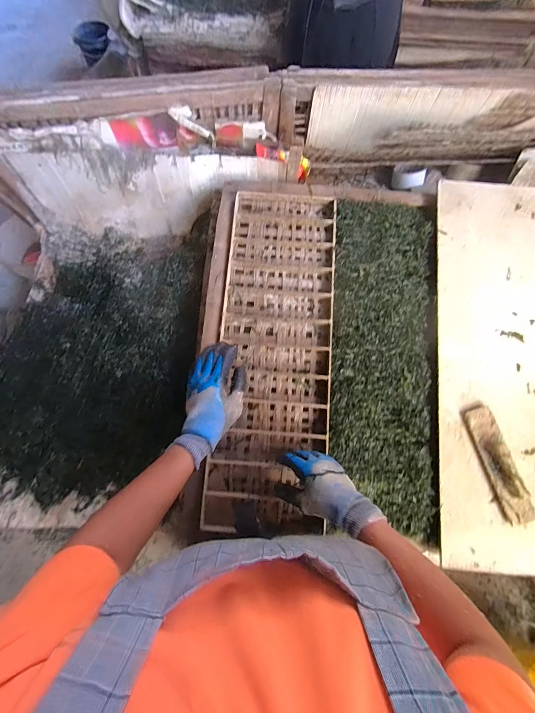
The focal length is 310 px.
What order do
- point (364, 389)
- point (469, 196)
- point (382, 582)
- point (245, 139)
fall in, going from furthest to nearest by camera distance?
point (245, 139) → point (469, 196) → point (364, 389) → point (382, 582)

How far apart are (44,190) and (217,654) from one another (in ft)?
3.471

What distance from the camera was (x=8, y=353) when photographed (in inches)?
26.53

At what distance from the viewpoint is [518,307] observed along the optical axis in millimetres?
659

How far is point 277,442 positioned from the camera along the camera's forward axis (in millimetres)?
623

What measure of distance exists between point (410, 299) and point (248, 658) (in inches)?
26.06

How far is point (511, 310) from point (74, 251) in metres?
1.132

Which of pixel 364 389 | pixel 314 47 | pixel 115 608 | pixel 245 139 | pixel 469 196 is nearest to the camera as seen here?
pixel 115 608

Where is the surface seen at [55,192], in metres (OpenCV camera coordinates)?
(-0.573, -0.444, 0.837)

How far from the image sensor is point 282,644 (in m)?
0.207

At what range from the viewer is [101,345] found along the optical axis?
64.7 centimetres

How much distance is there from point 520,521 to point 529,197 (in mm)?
685

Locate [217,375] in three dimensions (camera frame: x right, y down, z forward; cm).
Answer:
(-8.1, 3.0, 50.4)

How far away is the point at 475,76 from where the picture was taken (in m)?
0.738

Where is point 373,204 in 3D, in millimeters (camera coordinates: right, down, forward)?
(246, -352, 717)

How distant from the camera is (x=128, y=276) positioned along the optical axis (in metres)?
0.817

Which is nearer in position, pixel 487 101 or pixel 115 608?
pixel 115 608

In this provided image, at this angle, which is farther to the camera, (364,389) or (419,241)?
(419,241)

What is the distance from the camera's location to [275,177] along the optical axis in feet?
2.546

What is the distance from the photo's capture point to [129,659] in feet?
0.632

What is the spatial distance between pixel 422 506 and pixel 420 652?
448mm

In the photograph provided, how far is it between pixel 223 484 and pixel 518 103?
1.074 m

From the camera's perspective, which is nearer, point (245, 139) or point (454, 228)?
point (454, 228)
